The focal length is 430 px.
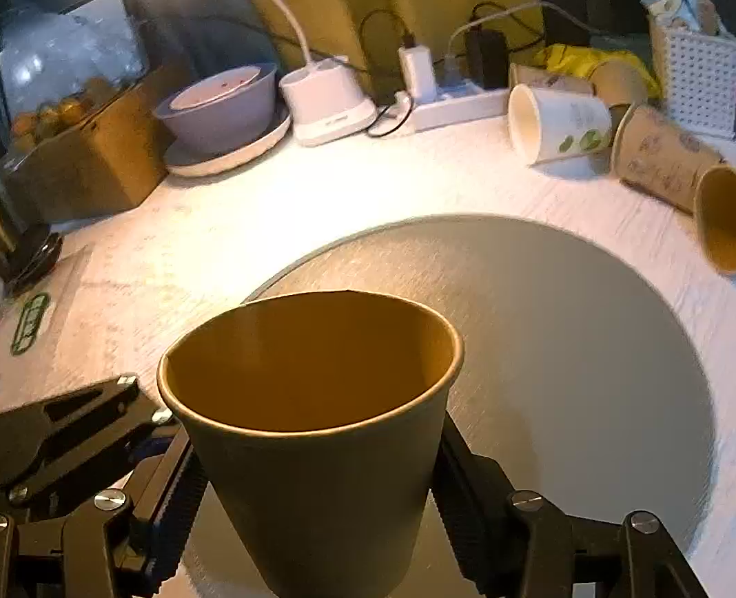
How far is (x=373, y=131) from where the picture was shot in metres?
0.474

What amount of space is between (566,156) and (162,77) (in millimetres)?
530

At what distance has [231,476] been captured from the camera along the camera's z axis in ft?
0.260

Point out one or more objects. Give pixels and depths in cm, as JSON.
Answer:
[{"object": "purple bowl", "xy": [223, 107], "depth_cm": 42.5}, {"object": "brown paper cup", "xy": [313, 441], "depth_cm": 7.0}, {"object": "round grey mat", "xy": [564, 338], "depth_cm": 22.7}]

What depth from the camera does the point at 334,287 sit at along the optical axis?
11.78 inches

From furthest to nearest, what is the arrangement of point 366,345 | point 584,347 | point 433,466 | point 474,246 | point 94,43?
point 94,43 > point 474,246 > point 584,347 > point 366,345 > point 433,466

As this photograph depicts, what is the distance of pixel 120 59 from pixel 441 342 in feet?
1.985

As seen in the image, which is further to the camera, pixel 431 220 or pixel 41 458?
pixel 431 220

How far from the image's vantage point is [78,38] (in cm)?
40.4

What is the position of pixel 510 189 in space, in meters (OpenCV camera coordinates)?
(0.123, -0.093, 0.342)

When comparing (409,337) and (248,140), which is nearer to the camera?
(409,337)

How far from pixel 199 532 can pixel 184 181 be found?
436mm

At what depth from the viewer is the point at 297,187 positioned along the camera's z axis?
416 mm

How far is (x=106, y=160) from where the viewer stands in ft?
1.364

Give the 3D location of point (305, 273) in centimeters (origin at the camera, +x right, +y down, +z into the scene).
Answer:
(-4.7, -1.9, 31.7)

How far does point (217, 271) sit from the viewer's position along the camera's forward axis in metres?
0.347

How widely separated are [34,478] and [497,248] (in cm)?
29.5

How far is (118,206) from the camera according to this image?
18.55 inches
